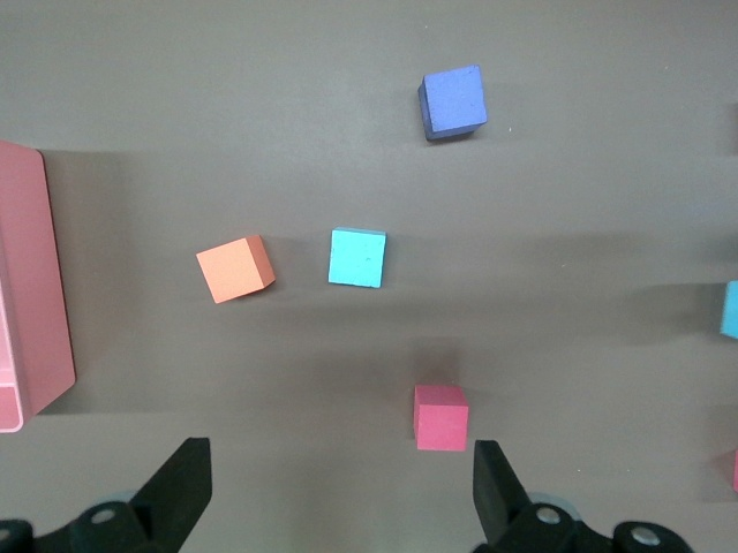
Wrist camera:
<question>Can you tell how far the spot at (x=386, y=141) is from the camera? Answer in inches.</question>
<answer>20.8 inches</answer>
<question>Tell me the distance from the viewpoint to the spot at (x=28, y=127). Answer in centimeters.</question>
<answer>52.7 centimeters</answer>
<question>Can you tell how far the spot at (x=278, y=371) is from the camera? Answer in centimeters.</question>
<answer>58.2 centimeters</answer>
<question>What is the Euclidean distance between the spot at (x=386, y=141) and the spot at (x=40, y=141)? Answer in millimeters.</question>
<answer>414 millimeters</answer>
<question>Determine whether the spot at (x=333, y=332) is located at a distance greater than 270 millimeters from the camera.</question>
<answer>Yes</answer>
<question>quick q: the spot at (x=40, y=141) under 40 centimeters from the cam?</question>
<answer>No</answer>
